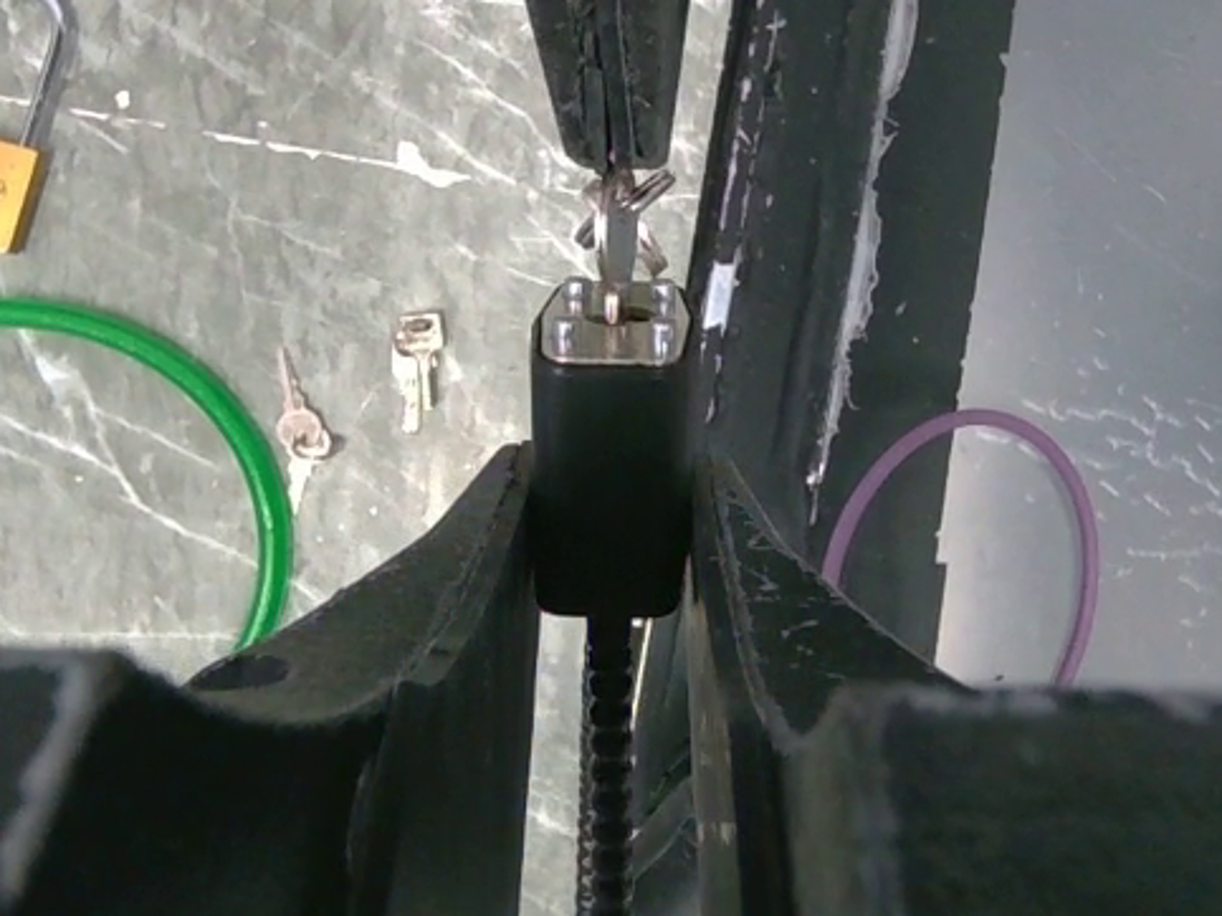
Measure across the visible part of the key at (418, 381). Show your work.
True size ≈ 5.1 cm
Edge pixels: (418, 312), (418, 428)
Apparent size = 428 - 312 = 116 px
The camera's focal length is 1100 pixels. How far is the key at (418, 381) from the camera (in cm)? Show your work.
Distance = focal length × true size / apparent size = 1100 × 5.1 / 116 = 48.4 cm
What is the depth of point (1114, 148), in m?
0.495
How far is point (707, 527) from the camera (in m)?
0.115
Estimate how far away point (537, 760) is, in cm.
47.5
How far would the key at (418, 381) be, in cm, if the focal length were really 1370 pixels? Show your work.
Distance = focal length × true size / apparent size = 1370 × 5.1 / 116 = 60.2 cm
